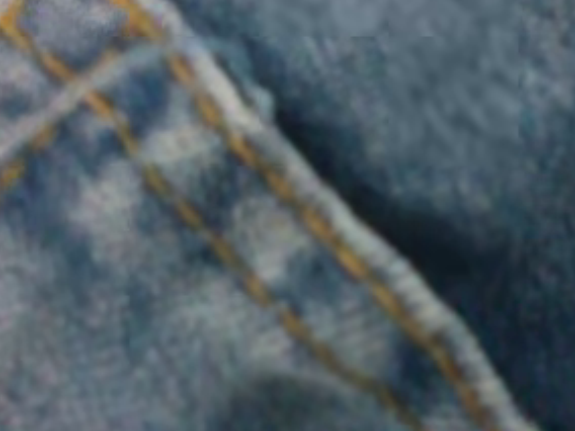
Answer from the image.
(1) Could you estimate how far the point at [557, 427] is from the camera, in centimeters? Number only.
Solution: 10.6
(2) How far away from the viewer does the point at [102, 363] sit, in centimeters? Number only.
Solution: 11.5
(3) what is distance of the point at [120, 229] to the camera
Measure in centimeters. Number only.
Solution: 11.1
